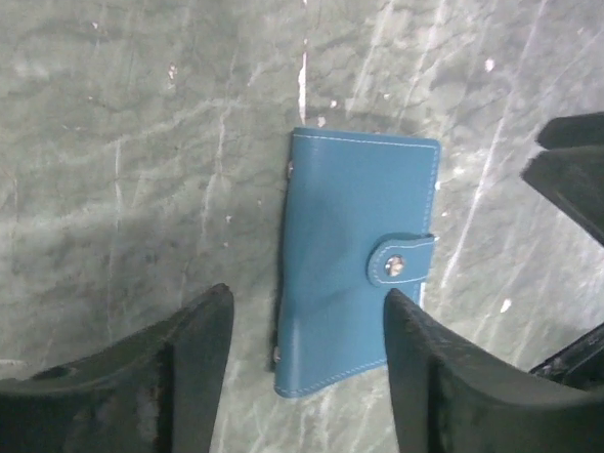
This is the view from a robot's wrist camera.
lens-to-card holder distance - 17 cm
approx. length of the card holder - 10 cm
